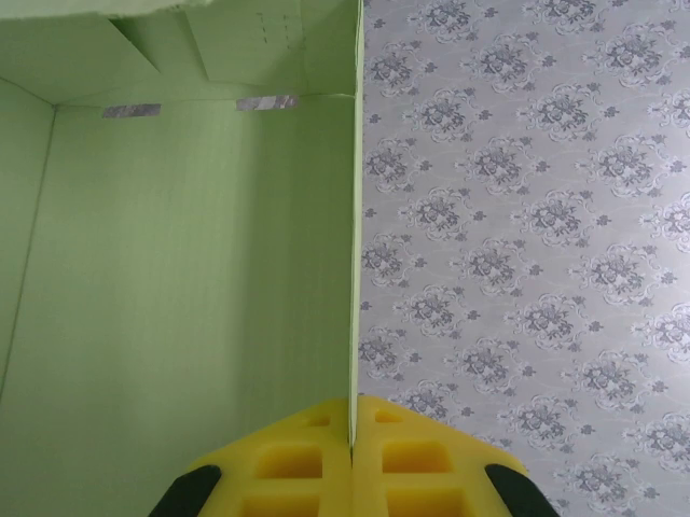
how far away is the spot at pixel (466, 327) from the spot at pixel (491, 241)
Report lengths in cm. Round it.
11cm
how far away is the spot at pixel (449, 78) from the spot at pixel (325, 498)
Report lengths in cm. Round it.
52cm
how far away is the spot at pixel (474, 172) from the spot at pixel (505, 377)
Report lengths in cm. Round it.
24cm
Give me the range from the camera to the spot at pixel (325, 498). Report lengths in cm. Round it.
6cm
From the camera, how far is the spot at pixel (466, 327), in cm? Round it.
50cm
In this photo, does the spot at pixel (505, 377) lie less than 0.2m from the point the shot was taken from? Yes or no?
No
